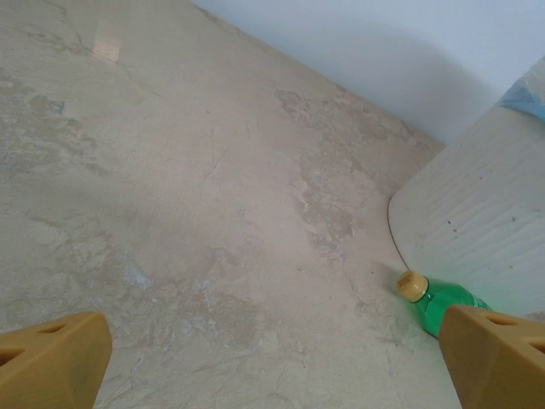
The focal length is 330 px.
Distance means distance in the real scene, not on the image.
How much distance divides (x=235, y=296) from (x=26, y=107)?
0.242 meters

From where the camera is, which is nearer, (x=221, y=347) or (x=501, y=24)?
(x=221, y=347)

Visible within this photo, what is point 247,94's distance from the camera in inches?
18.52

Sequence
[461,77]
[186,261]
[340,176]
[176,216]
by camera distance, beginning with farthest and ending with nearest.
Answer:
[461,77], [340,176], [176,216], [186,261]

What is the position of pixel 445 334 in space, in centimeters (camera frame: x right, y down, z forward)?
(4.9, 3.6, 9.1)

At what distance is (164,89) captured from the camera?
0.387 metres

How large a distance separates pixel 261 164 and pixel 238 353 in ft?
0.704

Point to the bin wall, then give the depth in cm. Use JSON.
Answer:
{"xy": [477, 221], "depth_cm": 34.9}

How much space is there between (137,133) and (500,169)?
0.366 meters

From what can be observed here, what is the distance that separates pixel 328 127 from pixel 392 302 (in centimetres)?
28.7

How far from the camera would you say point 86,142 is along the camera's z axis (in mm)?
294

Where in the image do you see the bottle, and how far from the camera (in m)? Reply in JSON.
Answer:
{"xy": [434, 298], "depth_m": 0.351}

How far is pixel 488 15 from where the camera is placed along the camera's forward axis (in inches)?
22.27

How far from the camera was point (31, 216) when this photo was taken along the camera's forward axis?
23.6 centimetres

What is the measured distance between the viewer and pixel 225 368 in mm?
244

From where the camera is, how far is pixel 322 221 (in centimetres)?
39.4

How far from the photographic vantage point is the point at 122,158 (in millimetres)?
303

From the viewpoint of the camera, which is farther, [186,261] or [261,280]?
[261,280]

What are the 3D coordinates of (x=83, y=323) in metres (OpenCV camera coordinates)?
(-0.047, 0.031, 0.083)
